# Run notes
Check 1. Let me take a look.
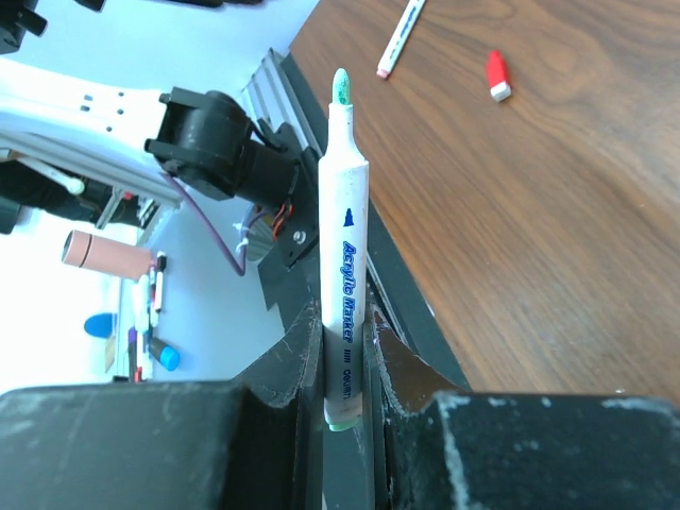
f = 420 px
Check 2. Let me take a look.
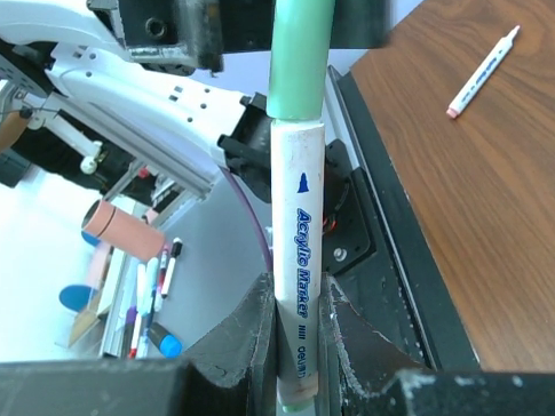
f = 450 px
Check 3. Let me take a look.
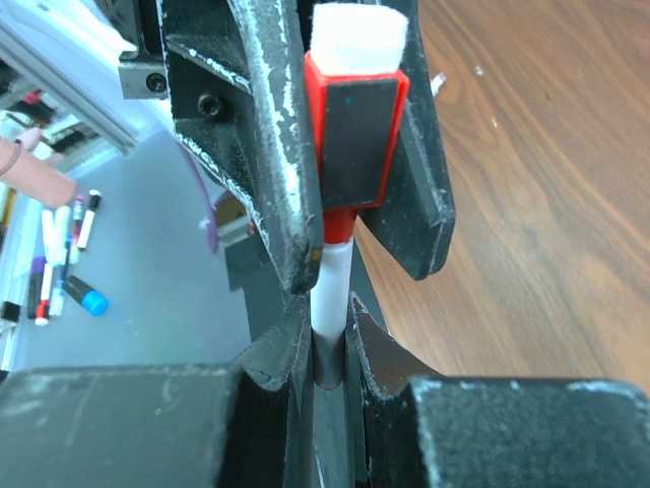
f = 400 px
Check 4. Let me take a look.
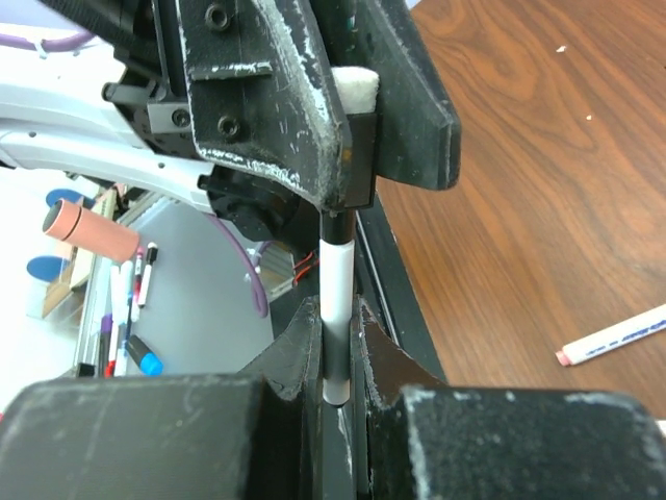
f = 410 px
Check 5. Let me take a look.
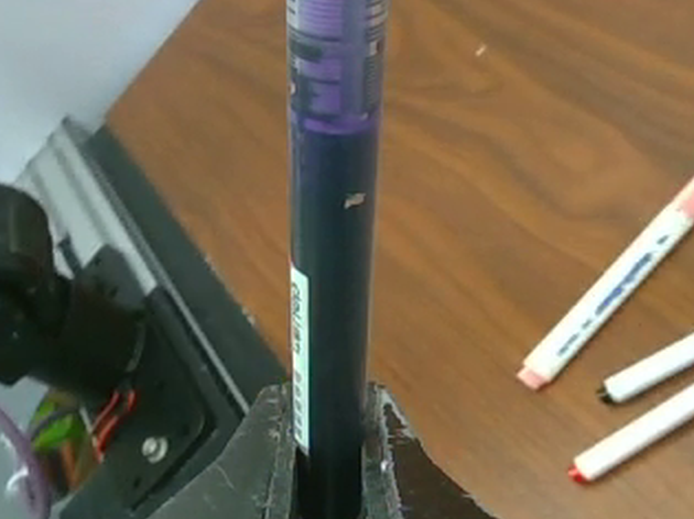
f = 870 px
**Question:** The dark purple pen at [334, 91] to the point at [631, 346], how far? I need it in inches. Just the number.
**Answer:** 11.1

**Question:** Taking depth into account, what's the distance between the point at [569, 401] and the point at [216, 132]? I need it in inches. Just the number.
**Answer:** 13.4

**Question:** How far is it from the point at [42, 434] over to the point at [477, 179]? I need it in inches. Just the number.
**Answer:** 12.5

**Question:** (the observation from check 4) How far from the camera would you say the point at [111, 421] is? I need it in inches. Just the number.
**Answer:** 1.3

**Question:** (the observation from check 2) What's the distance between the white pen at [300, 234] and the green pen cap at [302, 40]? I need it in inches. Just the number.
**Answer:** 1.7

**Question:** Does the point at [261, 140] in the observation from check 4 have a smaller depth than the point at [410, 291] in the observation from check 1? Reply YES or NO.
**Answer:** YES

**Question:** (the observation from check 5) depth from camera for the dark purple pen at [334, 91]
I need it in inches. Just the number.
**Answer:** 3.4

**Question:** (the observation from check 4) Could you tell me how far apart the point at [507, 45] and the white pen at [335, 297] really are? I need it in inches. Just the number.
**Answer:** 16.3

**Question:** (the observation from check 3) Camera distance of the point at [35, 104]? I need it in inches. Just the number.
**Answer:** 46.2

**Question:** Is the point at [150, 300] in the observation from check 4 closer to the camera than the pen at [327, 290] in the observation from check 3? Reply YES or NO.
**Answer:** NO

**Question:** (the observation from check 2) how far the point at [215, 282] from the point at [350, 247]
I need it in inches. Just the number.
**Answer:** 9.5

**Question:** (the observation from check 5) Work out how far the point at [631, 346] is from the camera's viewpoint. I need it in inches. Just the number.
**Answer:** 13.4

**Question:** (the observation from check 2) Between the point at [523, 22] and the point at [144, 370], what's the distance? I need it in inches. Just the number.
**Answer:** 20.8

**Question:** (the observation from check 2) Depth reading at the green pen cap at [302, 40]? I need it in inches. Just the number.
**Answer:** 3.6

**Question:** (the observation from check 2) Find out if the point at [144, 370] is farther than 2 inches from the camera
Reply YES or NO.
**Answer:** NO

